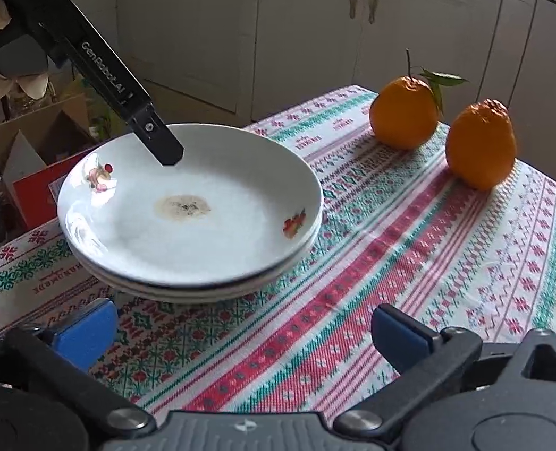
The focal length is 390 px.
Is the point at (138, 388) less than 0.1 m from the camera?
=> no
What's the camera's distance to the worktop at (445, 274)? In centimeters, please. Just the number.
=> 28.6
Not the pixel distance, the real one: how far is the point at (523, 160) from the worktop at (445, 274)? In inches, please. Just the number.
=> 32.8
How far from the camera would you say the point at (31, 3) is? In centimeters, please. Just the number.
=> 15.4
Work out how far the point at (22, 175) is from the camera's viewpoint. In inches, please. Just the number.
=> 31.0
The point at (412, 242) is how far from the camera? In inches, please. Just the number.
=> 12.2
